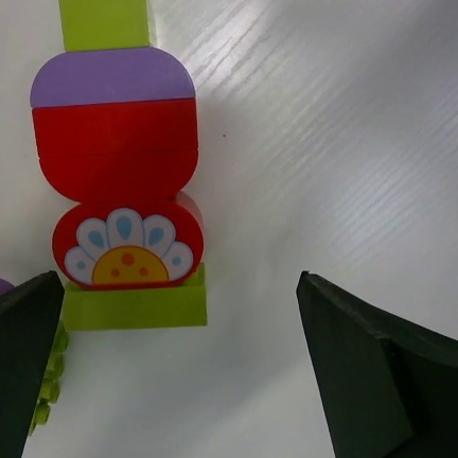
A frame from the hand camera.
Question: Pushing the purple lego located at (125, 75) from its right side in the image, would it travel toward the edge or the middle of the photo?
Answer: the edge

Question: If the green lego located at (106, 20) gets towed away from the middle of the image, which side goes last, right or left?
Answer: right

